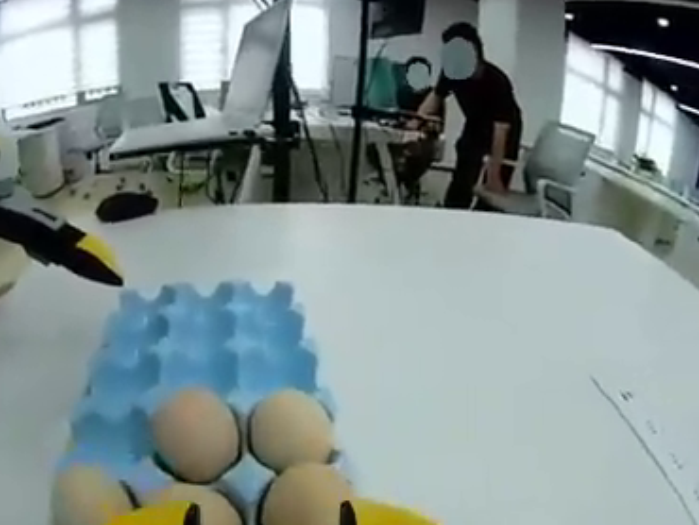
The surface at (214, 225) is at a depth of 0.526 m.
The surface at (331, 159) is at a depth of 2.077 m.
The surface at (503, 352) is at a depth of 0.330 m.
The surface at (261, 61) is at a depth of 0.641 m.
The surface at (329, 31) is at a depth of 3.653 m.
